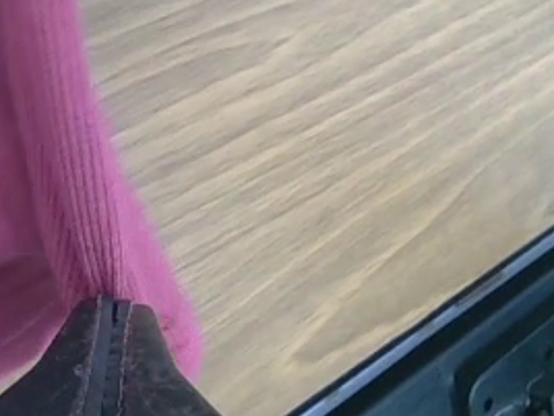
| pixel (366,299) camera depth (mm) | 271 |
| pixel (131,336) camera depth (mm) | 118 |
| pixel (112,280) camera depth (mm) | 148 |
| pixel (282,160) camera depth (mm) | 233 |
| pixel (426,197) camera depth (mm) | 281 |
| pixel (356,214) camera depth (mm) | 259 |
